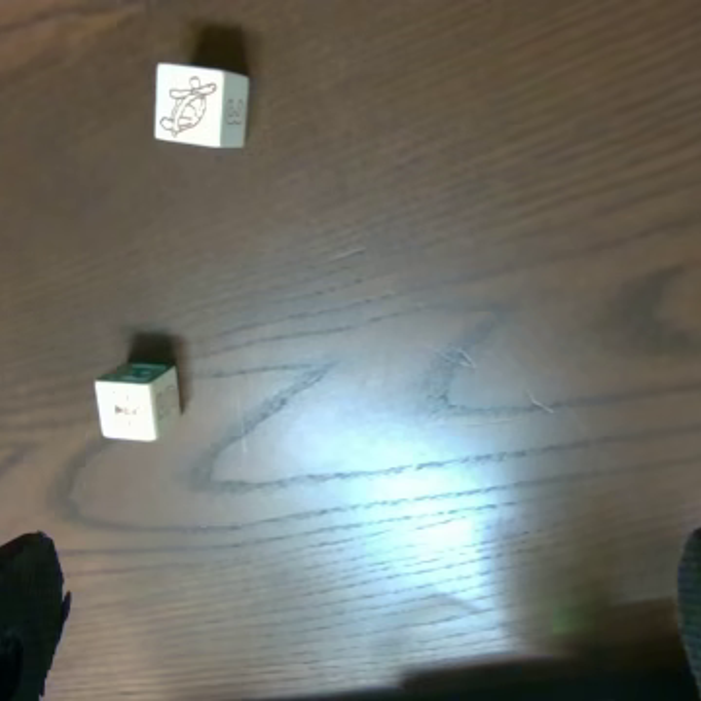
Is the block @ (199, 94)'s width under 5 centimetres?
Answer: Yes.
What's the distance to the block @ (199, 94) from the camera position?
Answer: 25.6 centimetres.
